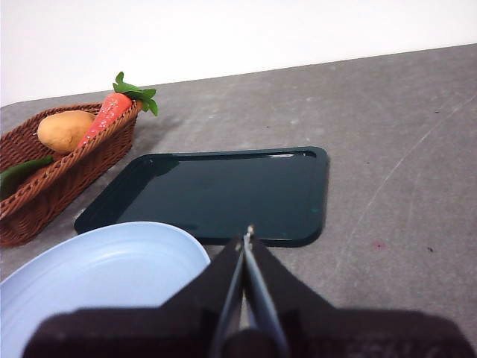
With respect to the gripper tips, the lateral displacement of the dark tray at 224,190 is 2 centimeters to the left.
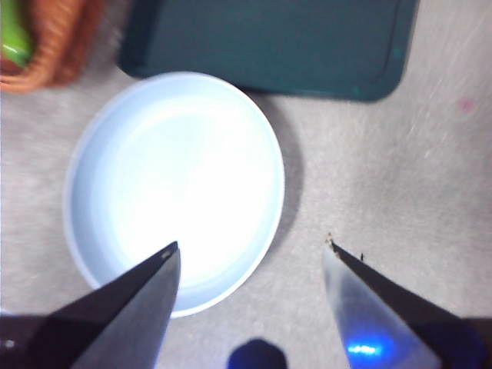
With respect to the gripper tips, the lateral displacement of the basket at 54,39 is 17 centimeters to the left.
